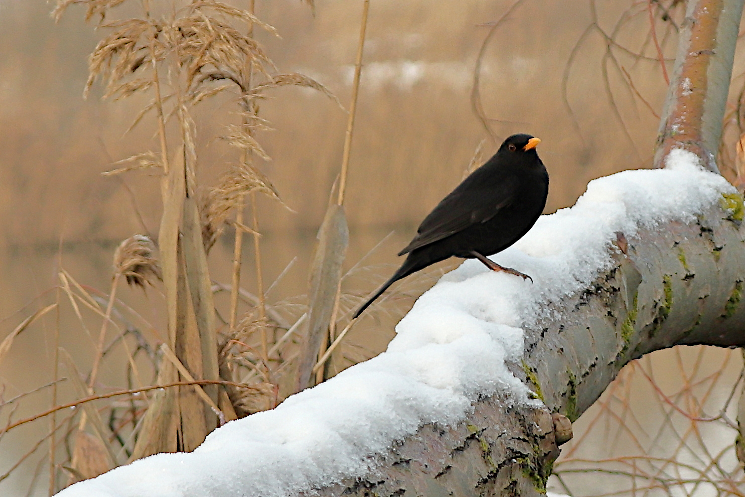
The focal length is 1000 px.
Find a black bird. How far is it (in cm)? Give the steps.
Location: (482, 213)
Endpoints: (355, 318), (542, 162)
Apparent size = √((542 - 355)² + (318 - 162)²) = 244 px
Actual size ≈ 24.0 cm
Depth = focal length × actual size / apparent size = 1000 × 24.0 / 244 = 98.4 cm
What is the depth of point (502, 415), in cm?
74.7
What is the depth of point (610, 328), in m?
0.91
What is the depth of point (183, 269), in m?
1.00
